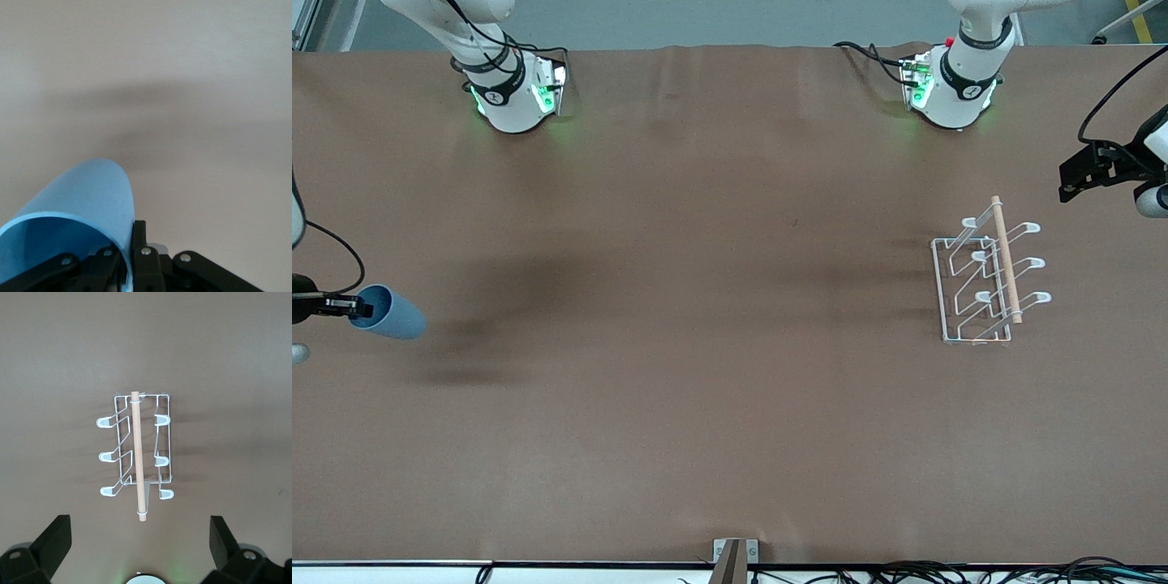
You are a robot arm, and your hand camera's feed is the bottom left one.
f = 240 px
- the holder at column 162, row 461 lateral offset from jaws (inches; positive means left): -0.9
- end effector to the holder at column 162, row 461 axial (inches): 11.4
